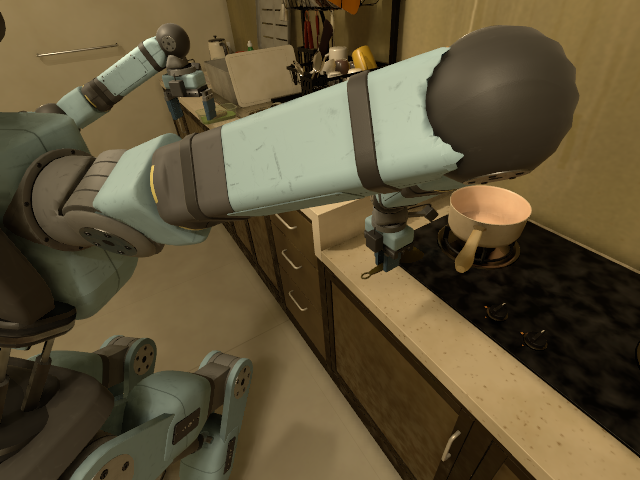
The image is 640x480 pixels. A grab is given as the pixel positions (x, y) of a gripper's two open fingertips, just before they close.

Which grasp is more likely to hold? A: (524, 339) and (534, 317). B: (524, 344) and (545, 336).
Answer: B

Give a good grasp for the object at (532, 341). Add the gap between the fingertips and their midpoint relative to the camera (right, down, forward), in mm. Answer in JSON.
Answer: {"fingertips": [[531, 354], [533, 326]], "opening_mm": 76, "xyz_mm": [446, 210, 708]}

